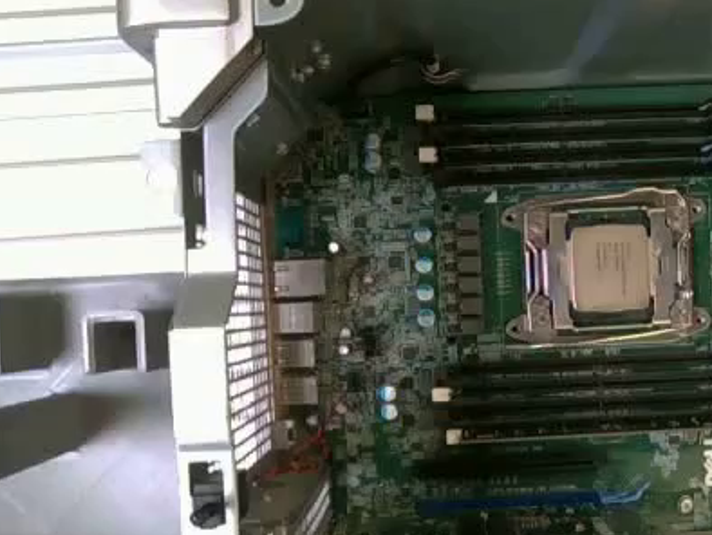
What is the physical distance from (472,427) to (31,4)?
1.066ft

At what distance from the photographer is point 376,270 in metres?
0.360

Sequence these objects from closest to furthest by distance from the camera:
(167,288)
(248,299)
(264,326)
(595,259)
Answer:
1. (248,299)
2. (264,326)
3. (595,259)
4. (167,288)

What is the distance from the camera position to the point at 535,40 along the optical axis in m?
0.298

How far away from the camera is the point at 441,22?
0.915 feet

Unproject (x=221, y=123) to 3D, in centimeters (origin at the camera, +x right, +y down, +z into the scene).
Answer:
(-4.2, -4.5, 23.3)

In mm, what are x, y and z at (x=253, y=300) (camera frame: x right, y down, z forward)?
(-42, 14, 300)

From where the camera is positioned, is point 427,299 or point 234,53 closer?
point 234,53

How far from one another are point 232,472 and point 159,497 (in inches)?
7.55

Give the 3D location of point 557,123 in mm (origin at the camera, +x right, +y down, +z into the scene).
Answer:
(101, -72, 353)

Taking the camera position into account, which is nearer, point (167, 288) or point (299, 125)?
point (299, 125)

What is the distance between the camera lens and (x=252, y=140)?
0.258 metres

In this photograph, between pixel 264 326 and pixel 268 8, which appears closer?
pixel 268 8

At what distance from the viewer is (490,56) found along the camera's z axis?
0.318m

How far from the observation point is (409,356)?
1.162 ft

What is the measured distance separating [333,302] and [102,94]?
170 millimetres

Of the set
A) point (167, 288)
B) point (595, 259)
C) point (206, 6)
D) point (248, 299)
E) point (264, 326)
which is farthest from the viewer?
point (167, 288)

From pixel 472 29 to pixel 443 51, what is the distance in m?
0.029

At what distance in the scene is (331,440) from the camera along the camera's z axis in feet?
1.173

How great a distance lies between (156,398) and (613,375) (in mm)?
236

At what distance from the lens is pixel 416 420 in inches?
13.90

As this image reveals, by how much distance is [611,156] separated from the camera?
1.143ft

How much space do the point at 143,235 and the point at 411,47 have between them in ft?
0.587
